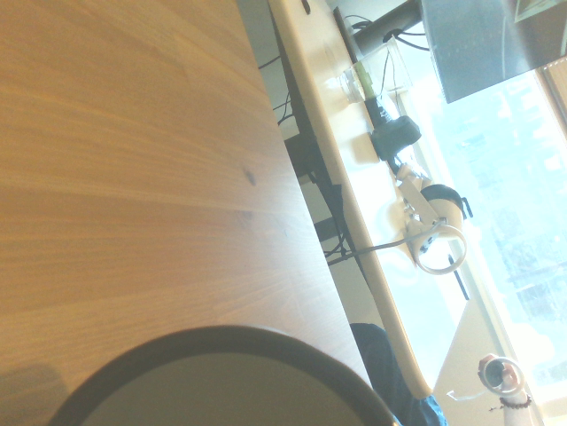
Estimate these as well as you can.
| larger camera distance the spot at pixel 219,282 or the spot at pixel 554,229 | spot at pixel 554,229 |
| the spot at pixel 107,29 / the spot at pixel 219,282 distance (centimetres) | 16.0 |
| the spot at pixel 107,29 range from camera (centimetres) | 31.1 |
| nearest pick (the spot at pixel 204,305, the spot at pixel 446,298) | spot at pixel 204,305 |
| the spot at pixel 141,175 camera range (centimetres) | 28.8 |
| depth reading for the spot at pixel 441,305 (centimetres) | 101.4 |
| the spot at pixel 204,305 / the spot at pixel 554,229 distance (centimetres) | 192.2 |
